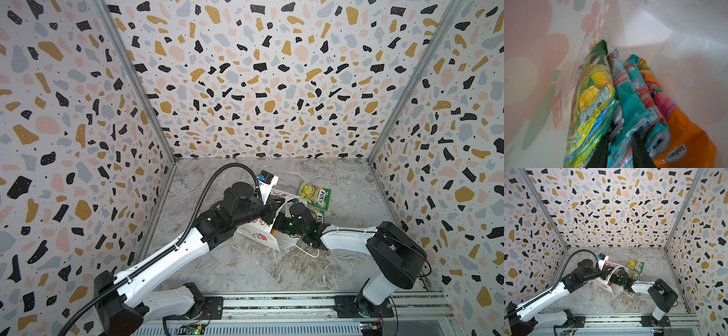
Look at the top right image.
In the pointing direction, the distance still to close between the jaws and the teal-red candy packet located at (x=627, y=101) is 14 millimeters.
